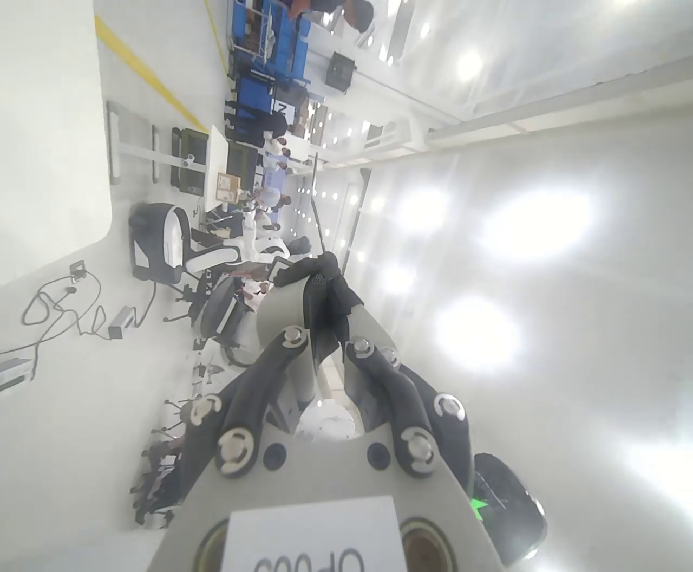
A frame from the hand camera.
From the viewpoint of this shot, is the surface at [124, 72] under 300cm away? yes
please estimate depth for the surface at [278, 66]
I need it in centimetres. Depth: 450.4cm.
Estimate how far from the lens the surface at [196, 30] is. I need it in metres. I'd say 2.917m.
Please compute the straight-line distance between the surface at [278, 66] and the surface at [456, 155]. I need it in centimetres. I get 379.7cm.
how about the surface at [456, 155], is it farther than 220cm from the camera yes
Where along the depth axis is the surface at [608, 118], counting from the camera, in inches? Roughly 128.2in.
